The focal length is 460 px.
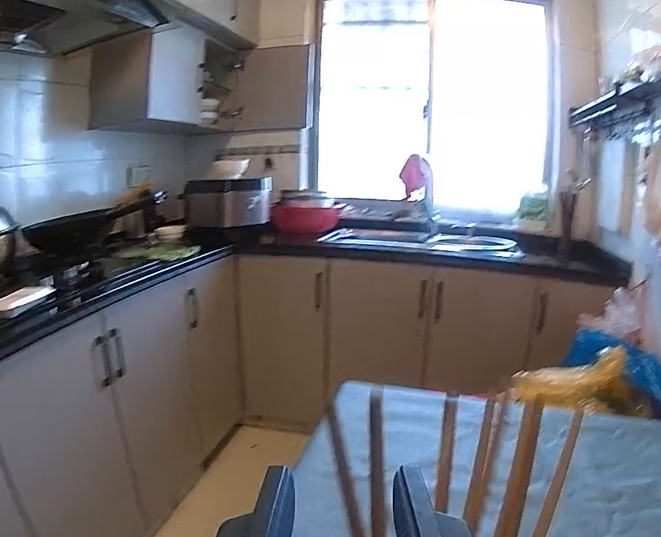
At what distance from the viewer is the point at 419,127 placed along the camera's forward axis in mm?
2116

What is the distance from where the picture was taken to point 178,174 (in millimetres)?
2226

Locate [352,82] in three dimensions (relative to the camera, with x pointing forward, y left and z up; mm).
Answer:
(2172, -104, 941)

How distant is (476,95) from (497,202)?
0.526 metres

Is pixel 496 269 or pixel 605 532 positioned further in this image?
pixel 496 269

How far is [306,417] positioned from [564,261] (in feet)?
3.910

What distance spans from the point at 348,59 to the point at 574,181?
121.9cm

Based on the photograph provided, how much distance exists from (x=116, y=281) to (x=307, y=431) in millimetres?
1049

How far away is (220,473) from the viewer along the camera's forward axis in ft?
4.959

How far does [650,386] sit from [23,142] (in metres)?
1.928

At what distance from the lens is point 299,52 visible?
2.054 metres

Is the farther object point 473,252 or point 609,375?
point 473,252

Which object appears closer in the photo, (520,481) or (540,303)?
(520,481)

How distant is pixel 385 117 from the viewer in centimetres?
216.1

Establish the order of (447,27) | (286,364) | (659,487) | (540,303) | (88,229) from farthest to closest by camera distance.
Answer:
(447,27), (286,364), (540,303), (88,229), (659,487)

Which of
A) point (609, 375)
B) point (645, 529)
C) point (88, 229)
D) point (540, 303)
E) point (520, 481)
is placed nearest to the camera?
point (520, 481)

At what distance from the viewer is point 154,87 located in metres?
1.485

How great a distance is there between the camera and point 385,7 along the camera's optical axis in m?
2.059

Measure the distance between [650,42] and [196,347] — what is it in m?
1.886

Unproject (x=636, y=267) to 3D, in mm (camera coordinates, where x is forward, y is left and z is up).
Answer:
(1310, -1029, 52)

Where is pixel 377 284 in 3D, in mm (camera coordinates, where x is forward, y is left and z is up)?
(1605, -164, -54)

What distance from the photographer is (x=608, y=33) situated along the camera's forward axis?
154.8 centimetres

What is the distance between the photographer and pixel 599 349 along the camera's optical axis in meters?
0.960
